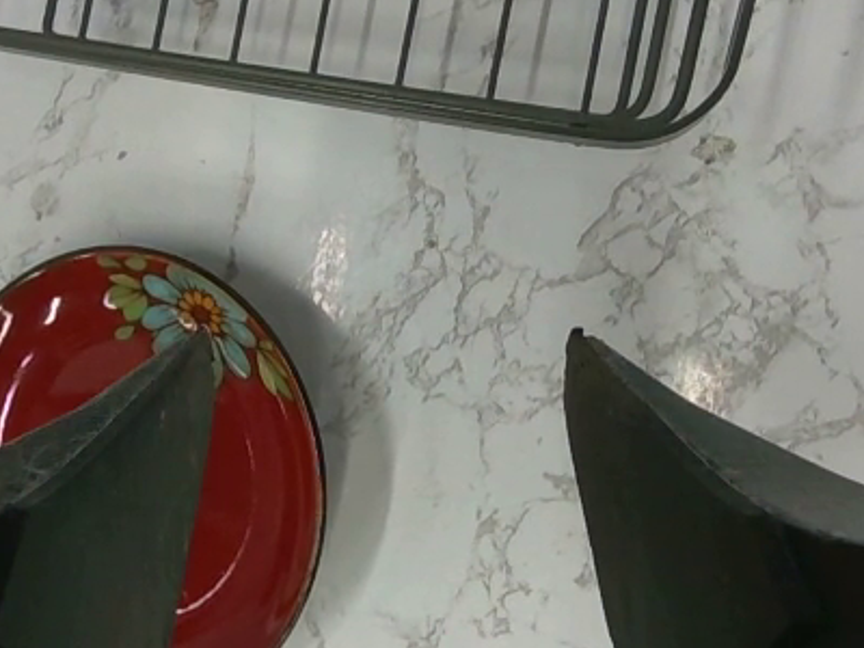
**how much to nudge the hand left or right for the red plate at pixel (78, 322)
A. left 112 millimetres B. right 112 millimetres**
A

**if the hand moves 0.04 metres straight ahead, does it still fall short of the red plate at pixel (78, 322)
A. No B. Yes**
B

